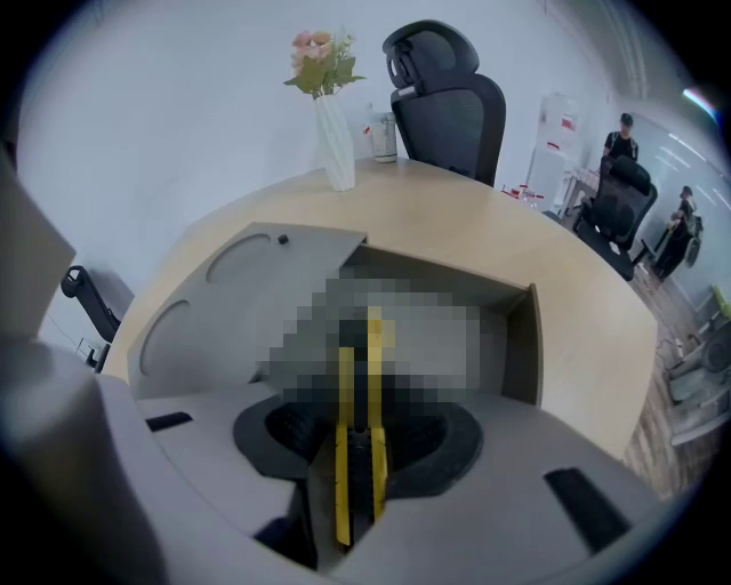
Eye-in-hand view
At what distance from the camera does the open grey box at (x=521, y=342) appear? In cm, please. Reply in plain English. From the lens, the open grey box at (x=521, y=342) is about 8.6 cm away.
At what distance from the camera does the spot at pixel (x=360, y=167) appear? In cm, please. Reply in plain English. From the lens, the spot at pixel (x=360, y=167) is about 54.5 cm away.
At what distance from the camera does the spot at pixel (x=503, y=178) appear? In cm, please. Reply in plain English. From the lens, the spot at pixel (x=503, y=178) is about 88.4 cm away.
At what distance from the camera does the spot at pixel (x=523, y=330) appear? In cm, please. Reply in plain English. From the lens, the spot at pixel (x=523, y=330) is about 8.7 cm away.
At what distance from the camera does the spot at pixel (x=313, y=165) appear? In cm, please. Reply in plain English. From the lens, the spot at pixel (x=313, y=165) is about 63.8 cm away.
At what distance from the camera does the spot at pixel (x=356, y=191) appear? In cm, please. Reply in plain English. From the lens, the spot at pixel (x=356, y=191) is about 36.3 cm away.
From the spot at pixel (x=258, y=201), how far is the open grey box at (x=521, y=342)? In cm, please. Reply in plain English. The estimated distance from the open grey box at (x=521, y=342) to the spot at pixel (x=258, y=201) is 67.0 cm.
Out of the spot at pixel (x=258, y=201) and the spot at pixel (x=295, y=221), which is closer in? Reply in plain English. The spot at pixel (x=258, y=201) and the spot at pixel (x=295, y=221) differ in depth, and the closer of them is the spot at pixel (x=295, y=221).
